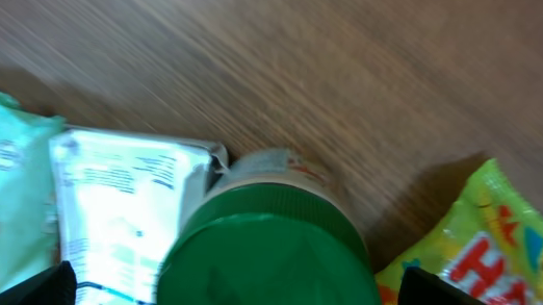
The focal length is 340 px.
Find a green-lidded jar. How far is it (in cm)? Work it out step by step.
Position in the image: (266, 284)
Endpoints: (173, 247), (364, 247)
Apparent size = 364 − 173 = 191 px
Physical size ≈ 5.4 cm
Depth = focal length × physical size ÷ apparent size = 340 × 5.4 ÷ 191 = 9.6 cm
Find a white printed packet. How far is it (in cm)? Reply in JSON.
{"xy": [134, 179], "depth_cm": 15.6}
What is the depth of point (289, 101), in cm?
16.3
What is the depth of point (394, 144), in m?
0.158
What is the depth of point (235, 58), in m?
0.163
